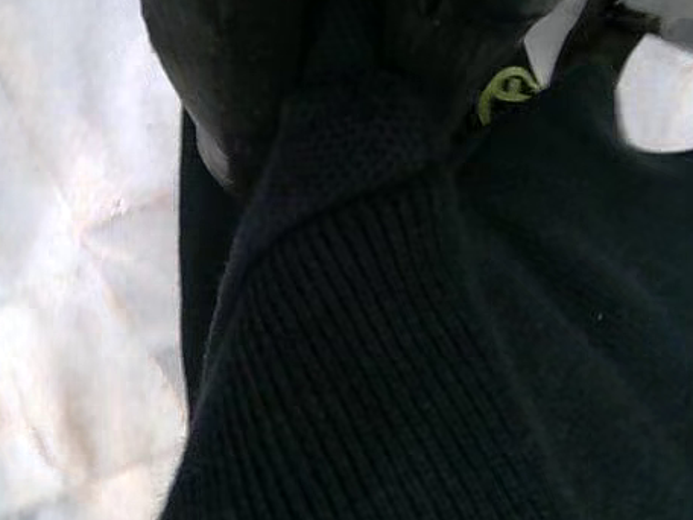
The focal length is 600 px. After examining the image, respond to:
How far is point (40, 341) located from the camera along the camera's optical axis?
706mm

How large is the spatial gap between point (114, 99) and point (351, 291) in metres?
0.667

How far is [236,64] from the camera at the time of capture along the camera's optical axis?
0.060 metres

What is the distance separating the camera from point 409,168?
5.9 centimetres

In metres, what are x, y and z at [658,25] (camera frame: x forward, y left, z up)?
(0.514, -0.257, 0.194)

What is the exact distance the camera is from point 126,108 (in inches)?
25.58

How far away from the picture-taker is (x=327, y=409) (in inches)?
2.24

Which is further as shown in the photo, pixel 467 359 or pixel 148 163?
pixel 148 163

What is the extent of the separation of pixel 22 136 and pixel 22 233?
112mm

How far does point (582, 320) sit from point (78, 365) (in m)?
0.731

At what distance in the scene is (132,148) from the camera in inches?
26.01

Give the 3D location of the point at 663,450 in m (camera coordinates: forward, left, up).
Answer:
(0.090, -0.045, -0.027)

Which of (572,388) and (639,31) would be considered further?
(639,31)

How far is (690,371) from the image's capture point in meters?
0.102

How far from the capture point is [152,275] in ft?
2.279

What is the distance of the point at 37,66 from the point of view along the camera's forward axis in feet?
2.063

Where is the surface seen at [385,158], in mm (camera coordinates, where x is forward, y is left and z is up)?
(58, -4, 10)

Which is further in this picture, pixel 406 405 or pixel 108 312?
pixel 108 312

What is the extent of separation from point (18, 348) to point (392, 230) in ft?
2.531

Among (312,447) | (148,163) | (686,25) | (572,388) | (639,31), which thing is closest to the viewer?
(312,447)

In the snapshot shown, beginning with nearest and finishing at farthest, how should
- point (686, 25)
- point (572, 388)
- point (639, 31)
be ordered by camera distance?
point (572, 388), point (686, 25), point (639, 31)

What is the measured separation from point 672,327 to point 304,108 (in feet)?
0.249
